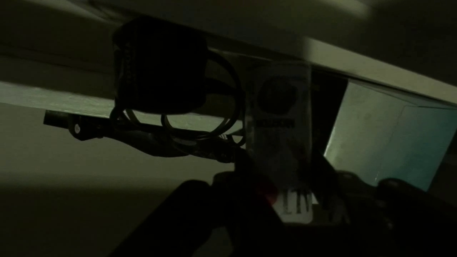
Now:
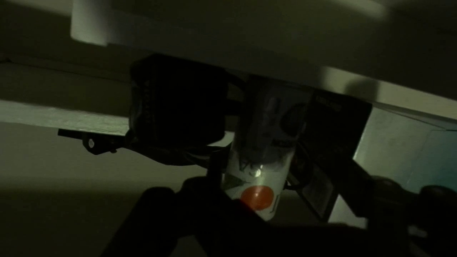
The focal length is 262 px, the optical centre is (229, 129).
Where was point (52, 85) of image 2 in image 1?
[37, 72]
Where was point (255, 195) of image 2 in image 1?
hidden
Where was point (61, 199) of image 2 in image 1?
[47, 195]
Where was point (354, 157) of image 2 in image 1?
[332, 134]
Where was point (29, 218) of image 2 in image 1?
[13, 215]
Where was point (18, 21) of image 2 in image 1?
[3, 12]
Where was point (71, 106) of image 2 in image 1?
[56, 88]
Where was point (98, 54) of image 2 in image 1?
[85, 47]
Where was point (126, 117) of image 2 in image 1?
[111, 100]
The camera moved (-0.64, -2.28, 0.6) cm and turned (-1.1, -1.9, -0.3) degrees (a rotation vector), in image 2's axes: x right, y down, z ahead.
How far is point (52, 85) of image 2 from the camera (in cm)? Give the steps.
In image 1: (37, 72)
Lens distortion: small
Corrected for the turn = (37, 72) rotated by (1.1, 1.9, 0.3) degrees = (50, 67)
Disparity in y = 67 − 85 = -18 px
Pixels from centre = 67 − 129 = -62 px
Depth = (focal length × move down − pixels from centre × move ahead) / disparity = (262 × (-2.28) − (-62) × 0.6) / (-18) = (-597.36 − (-37.2)) / (-18) = -560.16 / (-18) = 31.1 cm
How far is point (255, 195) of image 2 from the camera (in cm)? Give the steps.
In image 1: hidden, so can't triangulate
Estimated depth ≈ 16.1 cm
